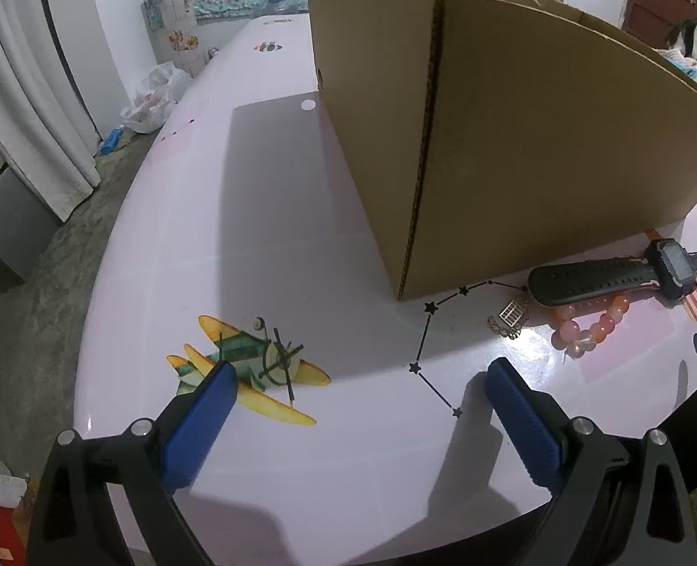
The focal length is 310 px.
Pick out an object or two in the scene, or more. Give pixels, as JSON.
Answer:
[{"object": "bead bracelet", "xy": [589, 322]}]

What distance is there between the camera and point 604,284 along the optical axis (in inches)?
4.47

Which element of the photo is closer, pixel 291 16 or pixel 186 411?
pixel 186 411

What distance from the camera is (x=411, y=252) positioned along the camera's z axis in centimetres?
9.8

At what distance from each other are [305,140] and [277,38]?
0.309 metres

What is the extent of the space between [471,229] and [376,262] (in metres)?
0.054

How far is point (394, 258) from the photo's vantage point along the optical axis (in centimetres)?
11.6

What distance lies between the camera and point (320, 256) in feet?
0.465

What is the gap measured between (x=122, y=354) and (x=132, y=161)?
133.1 centimetres

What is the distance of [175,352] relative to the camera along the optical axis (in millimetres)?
120

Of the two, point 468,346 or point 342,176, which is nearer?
point 468,346

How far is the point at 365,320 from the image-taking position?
12.6 cm

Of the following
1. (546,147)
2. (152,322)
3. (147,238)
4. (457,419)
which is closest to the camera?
(546,147)

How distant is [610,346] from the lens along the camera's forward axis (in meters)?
0.110

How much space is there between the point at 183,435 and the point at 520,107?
116 millimetres

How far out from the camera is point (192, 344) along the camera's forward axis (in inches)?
4.79

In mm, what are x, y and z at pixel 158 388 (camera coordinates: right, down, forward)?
(-83, 46, 111)

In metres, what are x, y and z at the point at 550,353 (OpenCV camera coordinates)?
(0.088, 0.032, 0.113)
